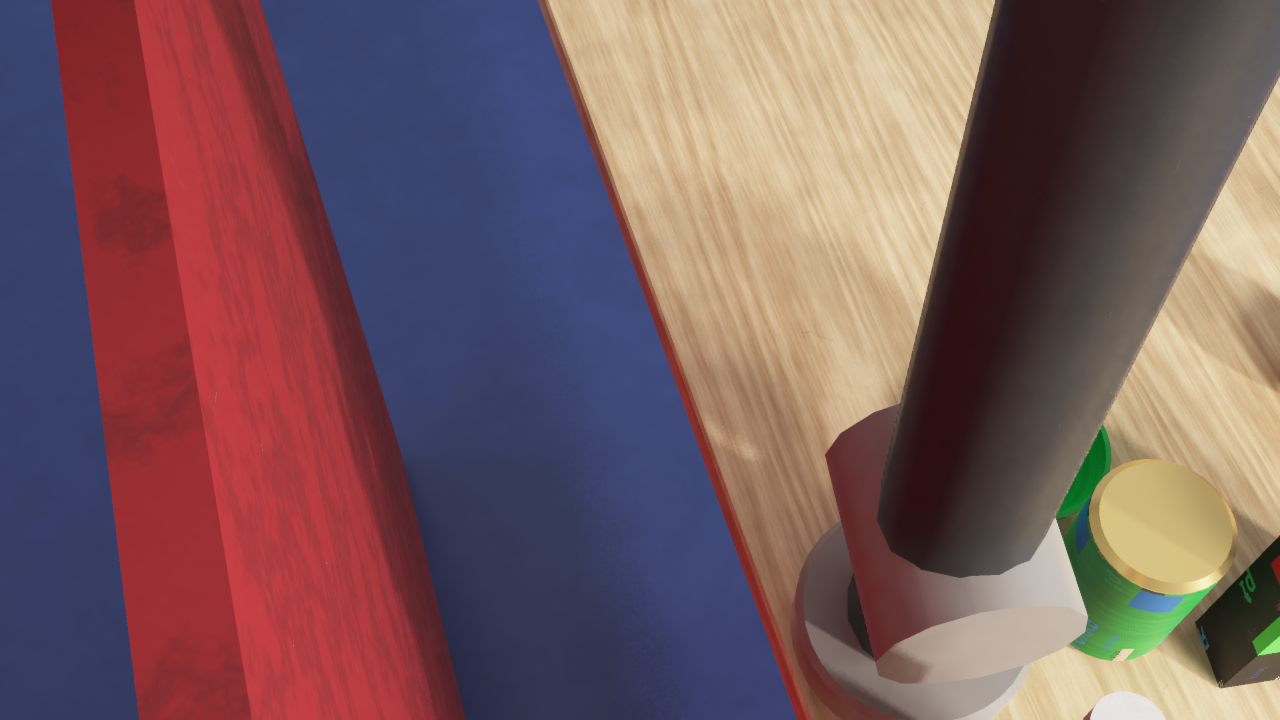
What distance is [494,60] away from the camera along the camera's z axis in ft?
6.487

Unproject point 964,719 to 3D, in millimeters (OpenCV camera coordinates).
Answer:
(169, 187, 738)

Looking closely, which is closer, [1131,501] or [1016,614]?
[1016,614]

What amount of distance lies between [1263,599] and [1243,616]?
0.087 feet

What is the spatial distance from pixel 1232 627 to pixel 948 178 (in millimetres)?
352

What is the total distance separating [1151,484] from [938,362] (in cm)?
27.3

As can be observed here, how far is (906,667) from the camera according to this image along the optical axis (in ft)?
2.198

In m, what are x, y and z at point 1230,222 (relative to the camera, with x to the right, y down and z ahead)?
(0.393, -0.091, 0.943)

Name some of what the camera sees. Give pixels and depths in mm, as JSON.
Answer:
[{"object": "can", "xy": [1146, 554], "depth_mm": 703}]

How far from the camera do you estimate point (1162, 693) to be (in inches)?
30.70

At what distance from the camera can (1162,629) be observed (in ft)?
2.445

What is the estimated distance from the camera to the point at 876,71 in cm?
101.0

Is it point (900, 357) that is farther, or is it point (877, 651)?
point (900, 357)

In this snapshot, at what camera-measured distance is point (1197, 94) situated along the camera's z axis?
0.349m

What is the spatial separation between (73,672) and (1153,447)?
3.856 feet

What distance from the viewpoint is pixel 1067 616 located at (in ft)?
2.099

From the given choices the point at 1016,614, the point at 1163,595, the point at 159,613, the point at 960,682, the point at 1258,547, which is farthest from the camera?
the point at 1258,547

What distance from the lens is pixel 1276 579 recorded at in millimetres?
703
